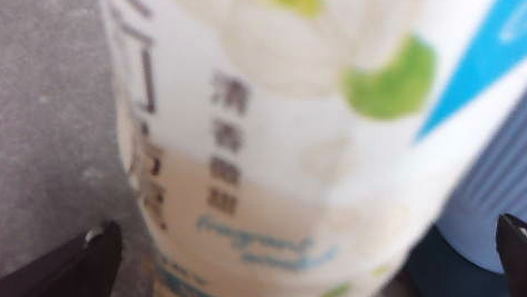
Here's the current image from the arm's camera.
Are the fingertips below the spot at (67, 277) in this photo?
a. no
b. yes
a
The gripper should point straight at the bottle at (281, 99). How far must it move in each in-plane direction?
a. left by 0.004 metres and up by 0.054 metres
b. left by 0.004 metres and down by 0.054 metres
a
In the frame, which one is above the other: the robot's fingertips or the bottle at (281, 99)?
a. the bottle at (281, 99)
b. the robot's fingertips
a
